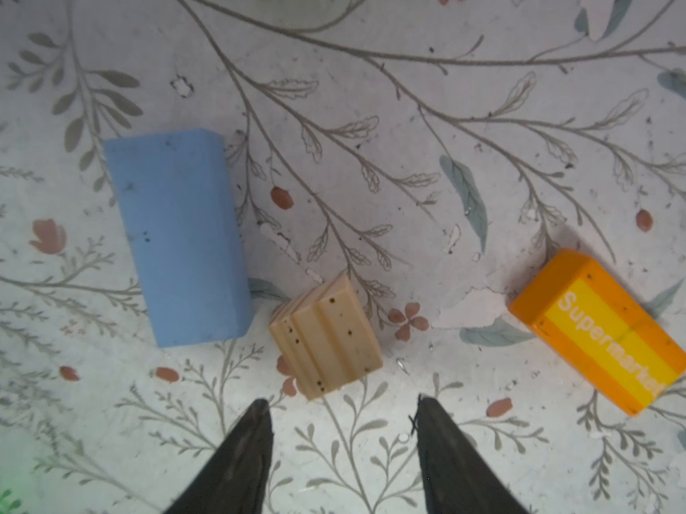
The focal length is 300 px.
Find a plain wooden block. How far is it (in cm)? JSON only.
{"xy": [327, 335], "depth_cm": 9.7}
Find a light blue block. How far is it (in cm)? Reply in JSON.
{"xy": [179, 237], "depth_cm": 8.8}
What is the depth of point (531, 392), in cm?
12.2
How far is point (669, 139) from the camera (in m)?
0.101
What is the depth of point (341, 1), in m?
0.089
